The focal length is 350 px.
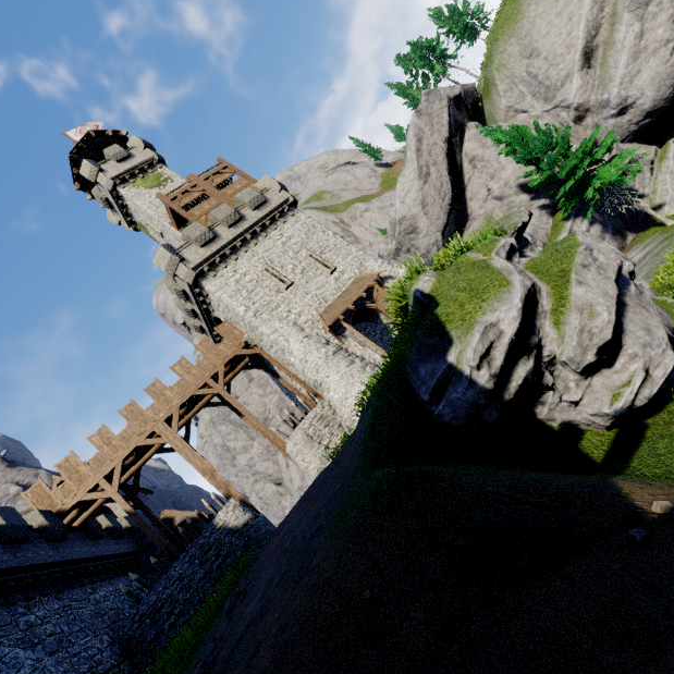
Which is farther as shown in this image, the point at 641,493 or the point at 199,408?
the point at 199,408

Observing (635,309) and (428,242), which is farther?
(428,242)

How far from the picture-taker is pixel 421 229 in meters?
31.6

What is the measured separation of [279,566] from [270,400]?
43.9 m

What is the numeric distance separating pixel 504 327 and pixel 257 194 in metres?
24.4

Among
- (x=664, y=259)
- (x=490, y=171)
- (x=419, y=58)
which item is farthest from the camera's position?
(x=419, y=58)

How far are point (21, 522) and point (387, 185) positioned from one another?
5947 cm

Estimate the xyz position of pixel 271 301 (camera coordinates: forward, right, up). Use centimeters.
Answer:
(2307, -437, 239)

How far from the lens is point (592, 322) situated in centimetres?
627

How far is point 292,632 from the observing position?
4631mm

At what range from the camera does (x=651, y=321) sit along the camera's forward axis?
22.1ft

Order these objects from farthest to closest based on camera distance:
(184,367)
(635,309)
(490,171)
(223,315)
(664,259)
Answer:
(490,171) > (223,315) > (184,367) > (664,259) > (635,309)

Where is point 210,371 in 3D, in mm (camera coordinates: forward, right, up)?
(23558, -8597, -2360)

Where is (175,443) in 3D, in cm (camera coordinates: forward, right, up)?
(2118, -985, -650)

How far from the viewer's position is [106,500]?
71.2 feet

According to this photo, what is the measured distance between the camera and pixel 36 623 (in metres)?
13.3

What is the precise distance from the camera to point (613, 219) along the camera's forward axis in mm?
24892

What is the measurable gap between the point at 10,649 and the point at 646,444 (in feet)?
57.3

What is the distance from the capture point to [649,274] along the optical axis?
18591 mm

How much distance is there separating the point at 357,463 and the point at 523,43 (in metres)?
38.7

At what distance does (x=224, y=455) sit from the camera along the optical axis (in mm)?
77961

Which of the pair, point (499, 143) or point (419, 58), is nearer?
point (499, 143)

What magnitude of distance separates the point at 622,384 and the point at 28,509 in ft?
314
